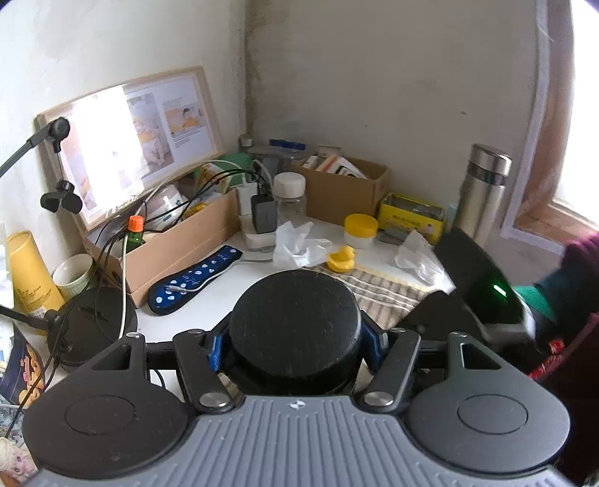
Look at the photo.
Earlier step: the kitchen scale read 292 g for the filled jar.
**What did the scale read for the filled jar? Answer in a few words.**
292 g

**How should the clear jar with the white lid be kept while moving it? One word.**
Upright

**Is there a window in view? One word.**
Yes

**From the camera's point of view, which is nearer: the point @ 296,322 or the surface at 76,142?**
The point @ 296,322

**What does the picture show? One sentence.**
A dark gripper is in front of a cluttered white table in a room corner, with boxes, jars, cables and household items near a window.

